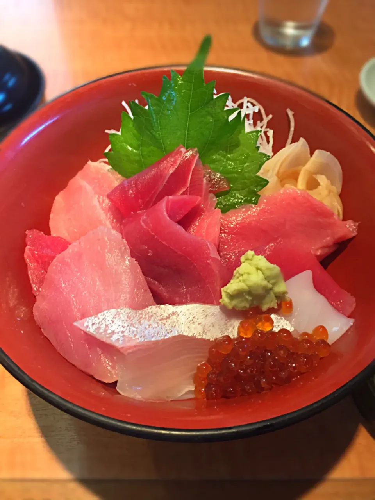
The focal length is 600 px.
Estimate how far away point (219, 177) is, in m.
0.290
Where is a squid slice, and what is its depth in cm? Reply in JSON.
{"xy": [314, 308], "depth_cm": 24.9}
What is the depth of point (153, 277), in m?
0.266
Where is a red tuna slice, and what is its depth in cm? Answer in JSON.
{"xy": [89, 294], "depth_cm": 25.0}
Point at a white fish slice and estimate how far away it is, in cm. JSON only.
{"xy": [163, 344], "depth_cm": 23.5}
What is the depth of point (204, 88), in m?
0.283
